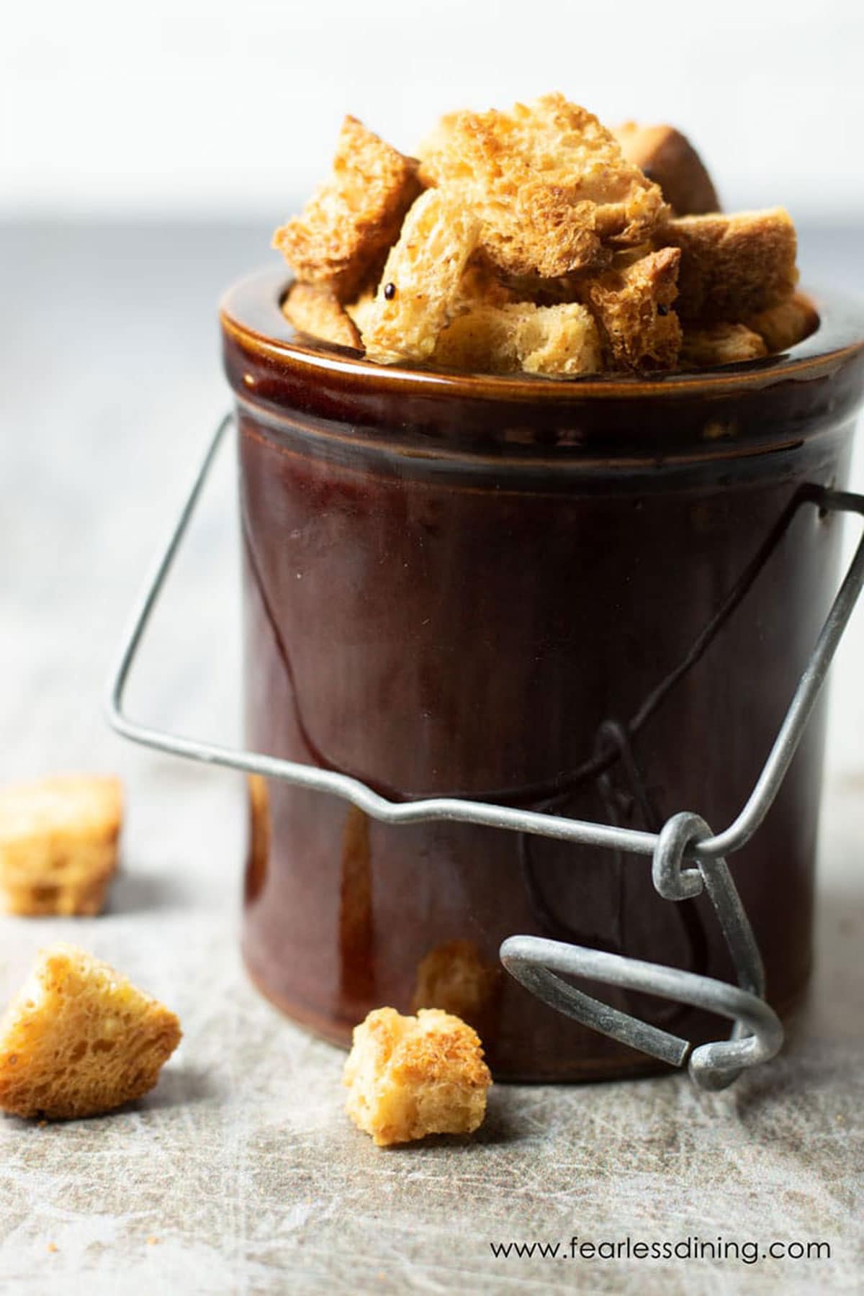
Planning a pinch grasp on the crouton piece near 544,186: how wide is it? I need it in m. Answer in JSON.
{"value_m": 0.039}
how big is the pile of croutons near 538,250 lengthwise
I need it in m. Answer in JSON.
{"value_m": 0.085}
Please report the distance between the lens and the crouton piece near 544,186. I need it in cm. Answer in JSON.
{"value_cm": 45.0}
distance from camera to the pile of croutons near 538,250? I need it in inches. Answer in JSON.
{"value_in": 17.7}
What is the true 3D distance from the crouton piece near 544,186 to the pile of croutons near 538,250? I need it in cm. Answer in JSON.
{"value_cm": 1.1}
